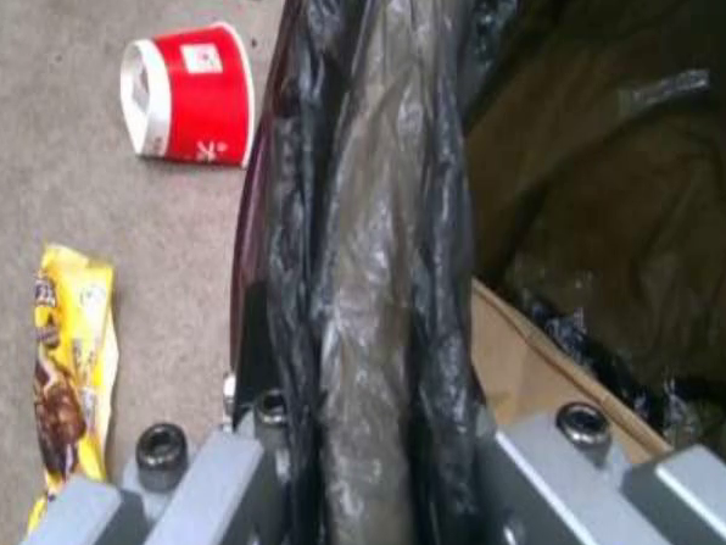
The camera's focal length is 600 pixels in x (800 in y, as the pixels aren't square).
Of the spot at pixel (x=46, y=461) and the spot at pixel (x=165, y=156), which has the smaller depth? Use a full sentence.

Out of the spot at pixel (x=46, y=461) and the spot at pixel (x=165, y=156), closest to the camera is the spot at pixel (x=46, y=461).

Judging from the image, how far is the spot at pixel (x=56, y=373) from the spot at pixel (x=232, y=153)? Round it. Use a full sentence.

distance from the spot at pixel (x=56, y=373) to the spot at pixel (x=232, y=153) is roughly 25 cm

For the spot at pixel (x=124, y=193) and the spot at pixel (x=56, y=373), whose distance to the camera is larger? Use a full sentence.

For the spot at pixel (x=124, y=193) versus the spot at pixel (x=56, y=373), the deeper object is the spot at pixel (x=124, y=193).

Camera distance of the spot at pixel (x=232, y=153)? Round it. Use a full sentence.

From the look of it, the spot at pixel (x=232, y=153) is 60 cm from the camera.

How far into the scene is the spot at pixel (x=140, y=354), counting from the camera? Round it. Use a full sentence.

Measured from the camera, the spot at pixel (x=140, y=354) is 50 cm away.

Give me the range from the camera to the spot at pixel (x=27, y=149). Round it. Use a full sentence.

From where the picture was taken, the spot at pixel (x=27, y=149) is about 58 cm away.

